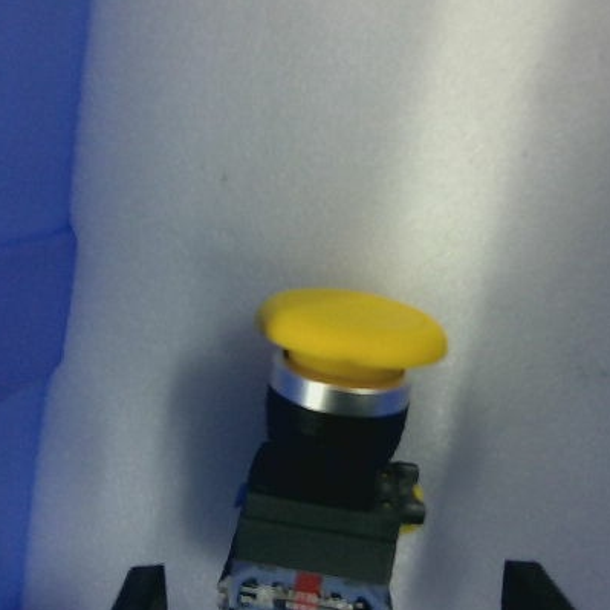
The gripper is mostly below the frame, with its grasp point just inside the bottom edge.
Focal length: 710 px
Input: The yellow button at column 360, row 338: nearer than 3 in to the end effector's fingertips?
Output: yes
